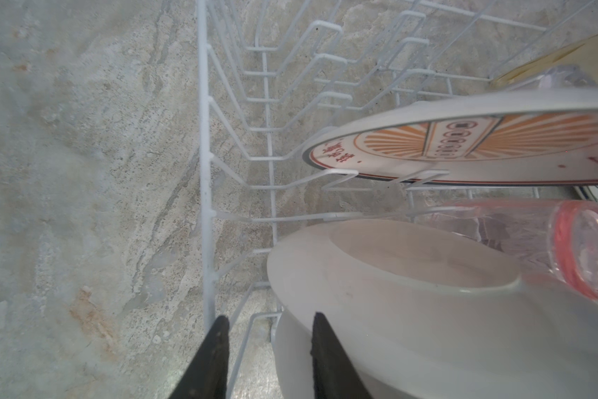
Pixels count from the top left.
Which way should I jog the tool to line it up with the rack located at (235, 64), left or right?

Left, I think.

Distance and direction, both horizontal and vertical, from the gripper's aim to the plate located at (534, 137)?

Move the gripper 0.113m right and 0.063m up.

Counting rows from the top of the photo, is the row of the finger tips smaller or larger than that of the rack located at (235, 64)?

The row number is larger for the finger tips.

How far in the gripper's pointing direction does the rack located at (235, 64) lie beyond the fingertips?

Still 0.211m.

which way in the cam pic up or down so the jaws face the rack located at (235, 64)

It has to go up to point at the rack located at (235, 64).

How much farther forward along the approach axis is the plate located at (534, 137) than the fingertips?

Something like 0.035m.

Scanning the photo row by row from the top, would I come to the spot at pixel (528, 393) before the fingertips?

No.

